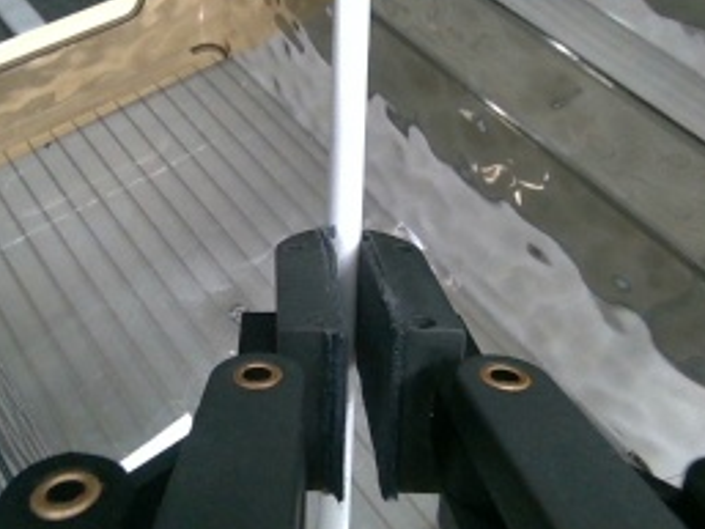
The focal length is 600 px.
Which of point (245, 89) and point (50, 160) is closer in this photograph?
point (50, 160)

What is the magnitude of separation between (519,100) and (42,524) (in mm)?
204

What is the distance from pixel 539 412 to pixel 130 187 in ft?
0.662

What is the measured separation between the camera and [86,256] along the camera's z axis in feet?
0.700

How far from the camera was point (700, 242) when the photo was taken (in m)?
0.196

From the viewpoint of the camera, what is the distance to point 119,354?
19.8 centimetres

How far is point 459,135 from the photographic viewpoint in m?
0.191

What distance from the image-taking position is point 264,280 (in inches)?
8.62

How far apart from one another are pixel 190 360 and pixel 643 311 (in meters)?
0.140

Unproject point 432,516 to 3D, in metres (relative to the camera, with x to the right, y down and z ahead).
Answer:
(0.023, 0.076, 0.186)

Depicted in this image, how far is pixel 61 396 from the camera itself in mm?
188

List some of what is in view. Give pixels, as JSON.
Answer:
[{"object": "white chopstick", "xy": [349, 80]}]

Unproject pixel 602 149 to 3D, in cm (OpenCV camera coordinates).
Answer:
(8.1, -3.8, 20.3)

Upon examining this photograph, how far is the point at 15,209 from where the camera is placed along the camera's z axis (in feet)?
0.717

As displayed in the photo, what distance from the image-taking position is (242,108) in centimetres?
26.0

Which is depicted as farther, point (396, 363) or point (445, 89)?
point (445, 89)

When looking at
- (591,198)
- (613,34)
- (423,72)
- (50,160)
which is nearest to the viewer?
(591,198)

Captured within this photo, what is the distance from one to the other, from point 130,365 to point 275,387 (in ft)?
0.473
